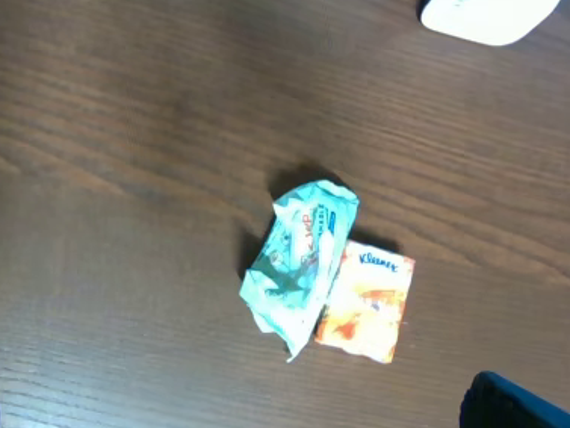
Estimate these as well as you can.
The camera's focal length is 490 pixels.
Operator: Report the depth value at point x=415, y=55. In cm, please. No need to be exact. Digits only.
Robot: 42
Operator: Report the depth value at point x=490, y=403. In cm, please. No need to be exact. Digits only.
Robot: 9
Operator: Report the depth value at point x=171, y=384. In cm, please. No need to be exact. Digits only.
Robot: 33
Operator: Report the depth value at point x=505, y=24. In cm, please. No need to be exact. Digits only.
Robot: 41
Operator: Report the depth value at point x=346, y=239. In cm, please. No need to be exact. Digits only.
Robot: 34
